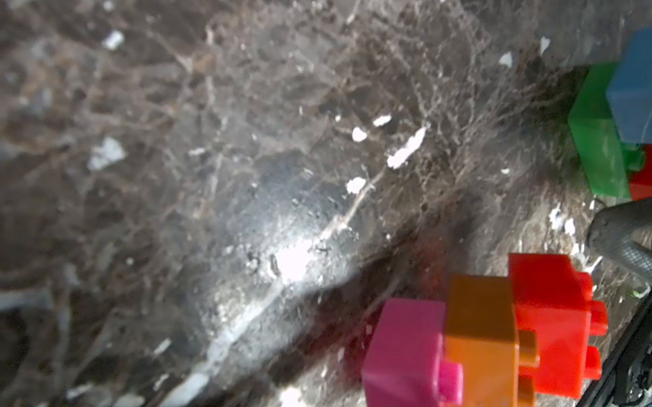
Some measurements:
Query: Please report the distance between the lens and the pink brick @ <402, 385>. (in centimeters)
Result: About 9.1 centimeters.
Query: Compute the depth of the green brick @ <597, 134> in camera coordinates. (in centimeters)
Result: About 16.8 centimeters.
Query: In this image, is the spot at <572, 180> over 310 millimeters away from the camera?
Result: No.
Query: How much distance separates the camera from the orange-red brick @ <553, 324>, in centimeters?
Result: About 10.2 centimeters.
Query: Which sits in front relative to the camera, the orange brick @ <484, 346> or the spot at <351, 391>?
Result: The orange brick @ <484, 346>.
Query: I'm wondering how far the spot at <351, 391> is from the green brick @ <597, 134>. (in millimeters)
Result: About 159 millimeters.
